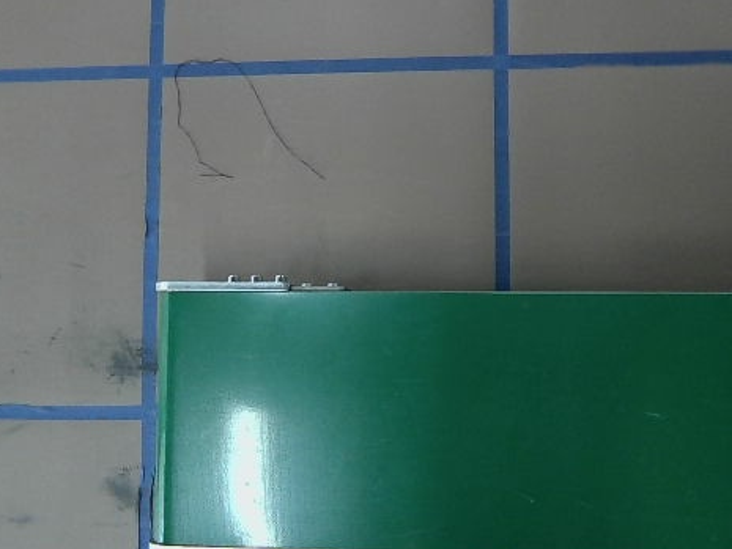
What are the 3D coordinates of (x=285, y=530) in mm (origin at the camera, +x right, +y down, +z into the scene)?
(-46, 148, 414)

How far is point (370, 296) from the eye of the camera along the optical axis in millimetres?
425

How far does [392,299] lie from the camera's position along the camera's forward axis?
0.424 m

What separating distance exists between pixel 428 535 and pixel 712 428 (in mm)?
169

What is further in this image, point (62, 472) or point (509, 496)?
point (62, 472)

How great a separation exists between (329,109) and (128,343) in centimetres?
21.6

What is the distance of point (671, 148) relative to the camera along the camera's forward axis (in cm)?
49.5

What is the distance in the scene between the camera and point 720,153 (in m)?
0.493

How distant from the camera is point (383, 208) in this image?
504 millimetres

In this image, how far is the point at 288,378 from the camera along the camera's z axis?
423 millimetres

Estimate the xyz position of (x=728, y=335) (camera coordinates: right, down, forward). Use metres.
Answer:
(0.203, 0.035, 0.411)

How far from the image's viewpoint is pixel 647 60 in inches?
19.77

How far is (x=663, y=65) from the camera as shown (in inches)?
19.74

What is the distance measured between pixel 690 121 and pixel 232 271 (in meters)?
0.325

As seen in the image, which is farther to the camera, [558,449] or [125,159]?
[125,159]

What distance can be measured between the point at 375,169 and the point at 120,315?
0.206 meters

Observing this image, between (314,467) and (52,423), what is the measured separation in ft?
0.686

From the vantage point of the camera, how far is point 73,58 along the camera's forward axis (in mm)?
529

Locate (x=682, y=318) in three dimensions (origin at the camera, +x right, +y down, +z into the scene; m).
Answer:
(0.178, 0.025, 0.414)

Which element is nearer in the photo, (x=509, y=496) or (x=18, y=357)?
(x=509, y=496)

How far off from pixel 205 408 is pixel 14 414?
0.175 m
